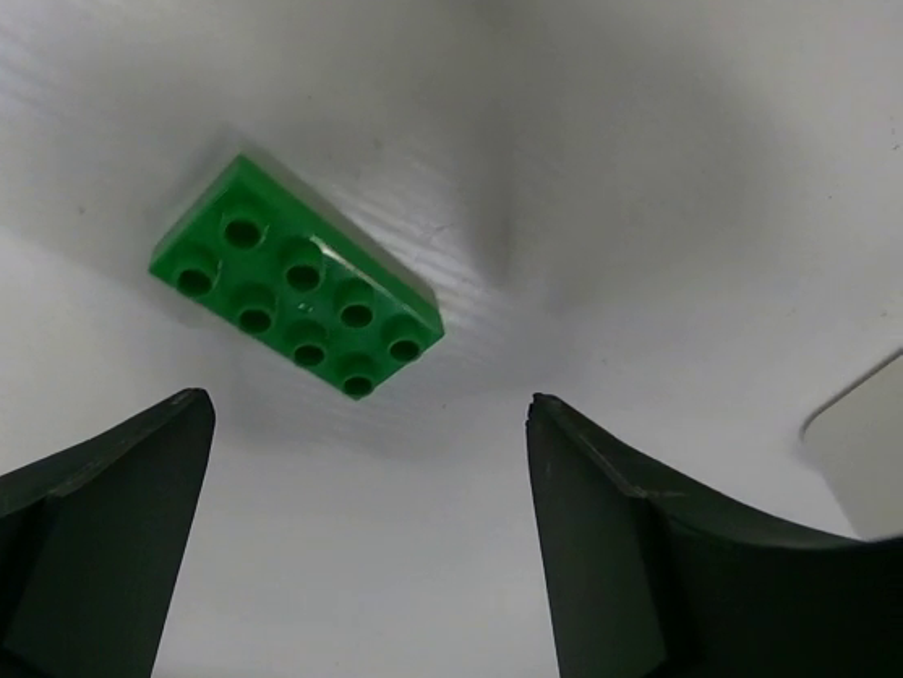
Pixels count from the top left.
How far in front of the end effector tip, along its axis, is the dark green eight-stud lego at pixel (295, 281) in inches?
0.6
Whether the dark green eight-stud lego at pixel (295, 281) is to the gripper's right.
Nope.
